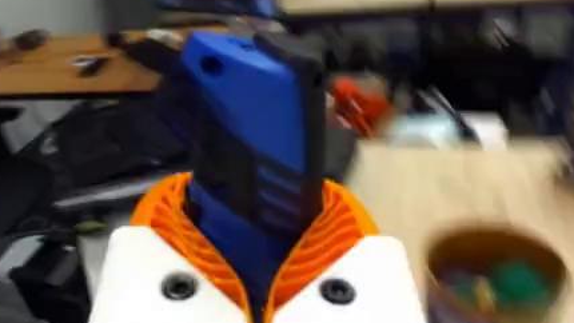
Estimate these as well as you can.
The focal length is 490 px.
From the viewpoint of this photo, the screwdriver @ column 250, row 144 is 0.16 m away.
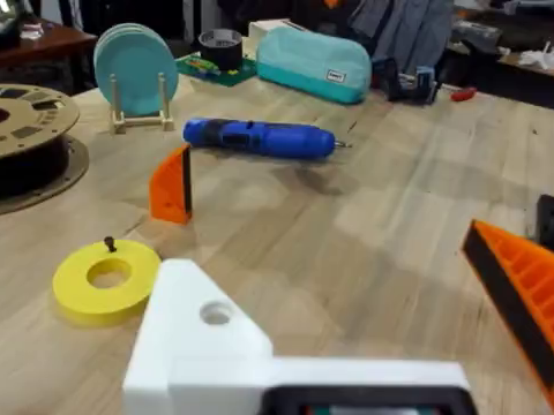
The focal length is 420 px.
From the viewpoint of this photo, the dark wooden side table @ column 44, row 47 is 1.18 m away.
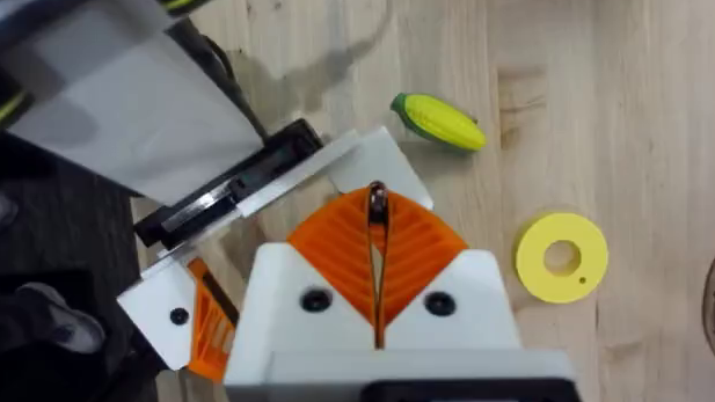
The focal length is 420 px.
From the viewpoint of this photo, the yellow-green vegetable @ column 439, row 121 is 0.37 m away.
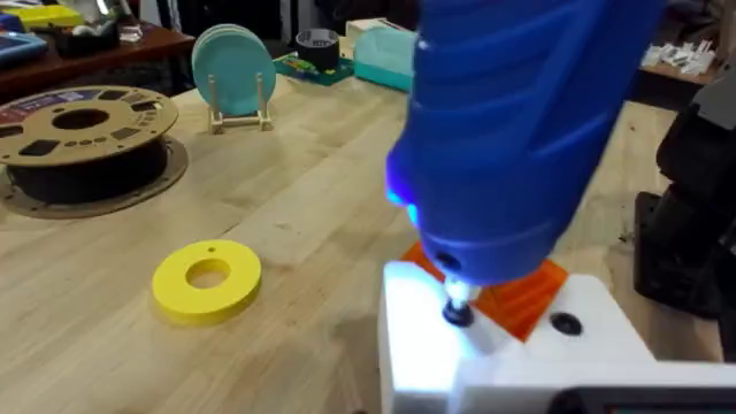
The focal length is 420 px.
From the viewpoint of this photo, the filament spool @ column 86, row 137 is 0.43 m away.
